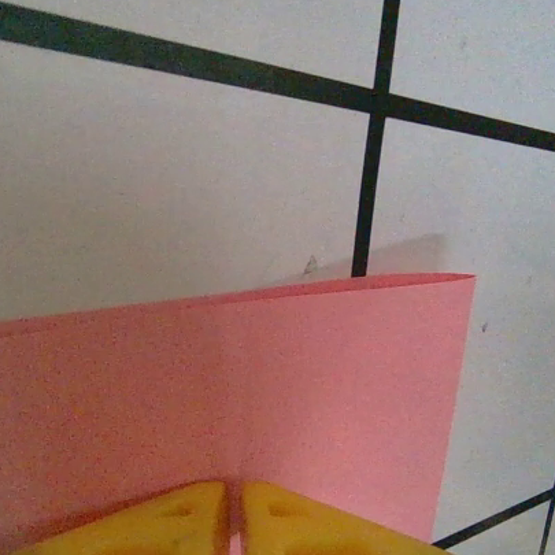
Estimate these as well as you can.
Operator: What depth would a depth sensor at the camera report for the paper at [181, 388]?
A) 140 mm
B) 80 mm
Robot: B
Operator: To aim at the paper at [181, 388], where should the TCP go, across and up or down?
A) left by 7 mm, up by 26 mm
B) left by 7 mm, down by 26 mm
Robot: A
